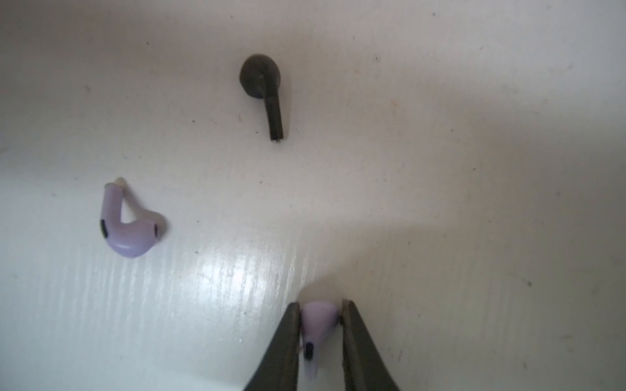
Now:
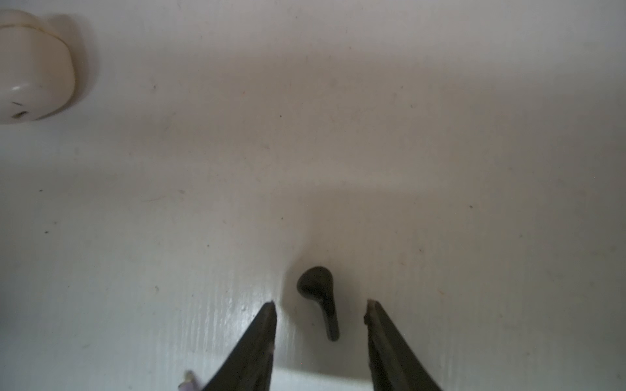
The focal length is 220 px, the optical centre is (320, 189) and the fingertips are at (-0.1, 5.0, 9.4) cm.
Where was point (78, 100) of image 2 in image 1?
out of view
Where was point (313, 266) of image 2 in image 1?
[257, 53]
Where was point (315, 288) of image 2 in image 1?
[261, 79]
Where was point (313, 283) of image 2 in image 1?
[258, 71]
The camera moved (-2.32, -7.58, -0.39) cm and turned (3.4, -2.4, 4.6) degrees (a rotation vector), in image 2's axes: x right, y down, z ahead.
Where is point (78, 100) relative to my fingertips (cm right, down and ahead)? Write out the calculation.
Same point in image 1: out of view, so can't triangulate
Depth by eye ≈ 11.6 cm
Right of the camera ≈ -12.8 cm
Down from the camera ≈ -4.4 cm
Offset = (right, down, depth) − fingertips = (-12.8, -4.4, 11.6) − (-0.1, 5.0, 9.4) = (-12.7, -9.4, 2.2) cm
Between the fingers? no
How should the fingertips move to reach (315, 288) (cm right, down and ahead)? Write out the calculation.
Same point in image 1: (261, 79)
Lens distortion: small
Without the rotation = (261, 79) rotated by (-3.4, 2.4, -4.6) degrees = (264, 100)
Parallax in y = 100 − 288 = -188 px
Pixels from centre = 100 − 189 = -89 px
Depth = (focal length × move down − pixels from centre × move ahead) / parallax = (220 × (-7.58) − (-89) × (-0.39)) / (-188) = (-1667.6 − 34.71) / (-188) = -1702.31 / (-188) = 9.1 cm
Right of the camera ≈ -0.2 cm
Down from the camera ≈ 3.8 cm
Offset = (right, down, depth) − fingertips = (-0.2, 3.8, 9.1) − (-0.1, 5.0, 9.4) = (-0.1, -1.2, -0.3) cm
Between the fingers? maybe
